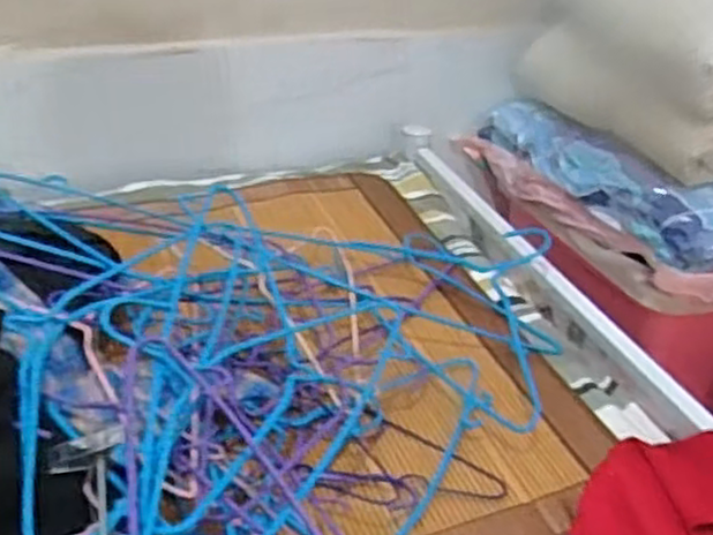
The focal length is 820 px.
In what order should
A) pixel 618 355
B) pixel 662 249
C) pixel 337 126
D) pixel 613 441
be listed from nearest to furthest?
pixel 613 441 < pixel 618 355 < pixel 662 249 < pixel 337 126

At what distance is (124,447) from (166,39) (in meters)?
0.852

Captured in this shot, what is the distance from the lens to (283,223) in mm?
1273

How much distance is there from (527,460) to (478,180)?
0.957 m

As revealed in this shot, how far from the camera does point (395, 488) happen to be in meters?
0.782

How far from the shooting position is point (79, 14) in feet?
4.309

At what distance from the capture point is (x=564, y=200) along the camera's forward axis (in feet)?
4.673

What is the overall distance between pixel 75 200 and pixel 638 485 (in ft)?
2.491

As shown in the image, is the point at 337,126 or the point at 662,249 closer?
the point at 662,249

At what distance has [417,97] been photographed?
160.6cm

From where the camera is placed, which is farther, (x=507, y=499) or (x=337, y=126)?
(x=337, y=126)

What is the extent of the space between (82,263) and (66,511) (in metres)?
0.342

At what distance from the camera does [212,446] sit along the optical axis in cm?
76.9

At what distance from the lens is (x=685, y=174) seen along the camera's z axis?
1257 millimetres

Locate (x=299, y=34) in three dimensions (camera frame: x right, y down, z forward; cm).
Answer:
(-8.7, -38.5, 142.6)

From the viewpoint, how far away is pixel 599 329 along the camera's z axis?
969 millimetres

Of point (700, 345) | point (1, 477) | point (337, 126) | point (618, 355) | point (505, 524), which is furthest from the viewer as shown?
point (337, 126)

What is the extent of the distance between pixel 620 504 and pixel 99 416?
48.6 centimetres

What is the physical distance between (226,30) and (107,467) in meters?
0.890

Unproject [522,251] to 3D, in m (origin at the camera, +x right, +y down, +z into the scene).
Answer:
(0.234, -0.021, 1.130)

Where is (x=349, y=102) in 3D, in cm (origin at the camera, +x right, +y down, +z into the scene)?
(-0.6, -29.4, 151.4)

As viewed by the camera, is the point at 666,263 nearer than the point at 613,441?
No

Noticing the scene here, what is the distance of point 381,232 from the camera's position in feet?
4.142
